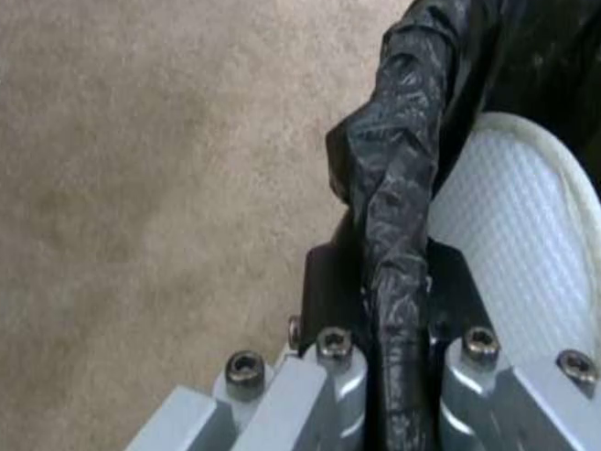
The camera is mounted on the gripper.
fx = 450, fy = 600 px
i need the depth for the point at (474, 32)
14.5 centimetres
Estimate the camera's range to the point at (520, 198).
14.9 centimetres
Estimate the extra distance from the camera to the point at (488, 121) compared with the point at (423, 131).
4.2 centimetres
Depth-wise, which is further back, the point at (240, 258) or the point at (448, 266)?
the point at (240, 258)
